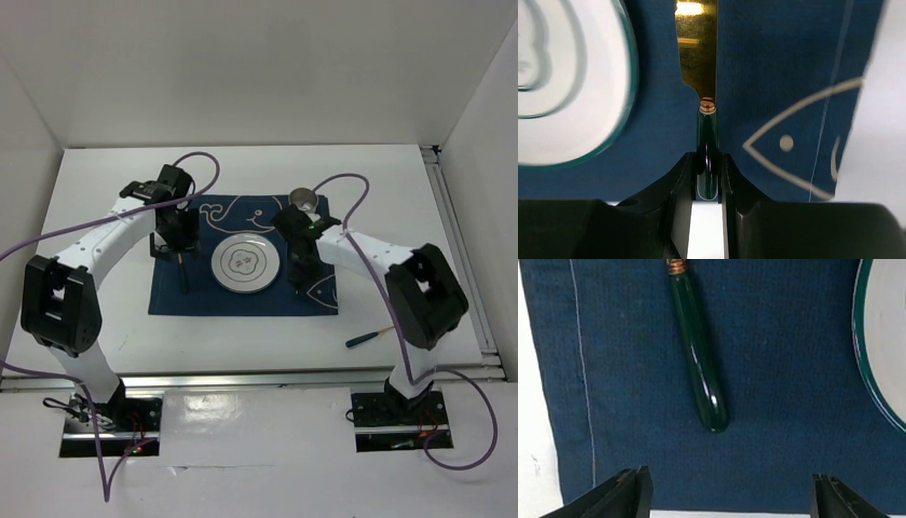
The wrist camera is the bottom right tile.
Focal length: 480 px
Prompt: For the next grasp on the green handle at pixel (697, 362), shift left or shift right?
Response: From what I can see, left.

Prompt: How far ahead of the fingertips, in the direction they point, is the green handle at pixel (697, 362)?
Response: 8.7 cm ahead.

